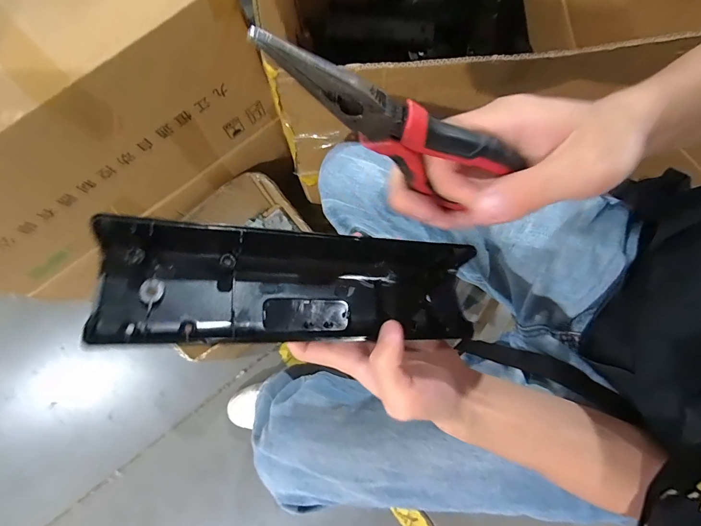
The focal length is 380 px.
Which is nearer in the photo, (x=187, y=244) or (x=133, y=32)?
(x=187, y=244)

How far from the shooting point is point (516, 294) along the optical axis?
0.429 m

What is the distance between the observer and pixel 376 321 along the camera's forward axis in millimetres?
273

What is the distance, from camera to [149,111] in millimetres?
515

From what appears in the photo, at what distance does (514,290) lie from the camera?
16.88 inches

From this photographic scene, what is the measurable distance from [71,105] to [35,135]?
0.176ft

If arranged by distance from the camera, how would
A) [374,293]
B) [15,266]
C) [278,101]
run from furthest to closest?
[15,266] → [278,101] → [374,293]

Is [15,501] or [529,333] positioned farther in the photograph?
[15,501]

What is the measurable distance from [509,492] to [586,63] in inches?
18.41

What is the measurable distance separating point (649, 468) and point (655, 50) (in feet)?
1.419

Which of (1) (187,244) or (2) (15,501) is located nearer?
(1) (187,244)

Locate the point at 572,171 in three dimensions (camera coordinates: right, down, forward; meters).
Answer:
(0.102, -0.042, 0.172)

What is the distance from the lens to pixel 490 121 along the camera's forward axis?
7.11 inches

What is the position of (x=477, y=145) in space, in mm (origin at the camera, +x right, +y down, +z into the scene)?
(59, -54, 174)

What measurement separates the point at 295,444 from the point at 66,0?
0.566 meters

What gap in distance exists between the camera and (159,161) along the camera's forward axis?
0.593 m

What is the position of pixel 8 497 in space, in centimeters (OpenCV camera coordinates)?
(-76.5, 52.6, 84.3)

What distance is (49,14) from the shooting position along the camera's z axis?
1.428 ft

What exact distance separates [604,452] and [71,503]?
1037 mm

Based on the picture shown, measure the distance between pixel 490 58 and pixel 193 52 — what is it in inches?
14.44

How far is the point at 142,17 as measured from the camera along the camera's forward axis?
1.433ft

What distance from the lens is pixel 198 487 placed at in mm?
833

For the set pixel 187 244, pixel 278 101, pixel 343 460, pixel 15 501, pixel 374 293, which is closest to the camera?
pixel 187 244
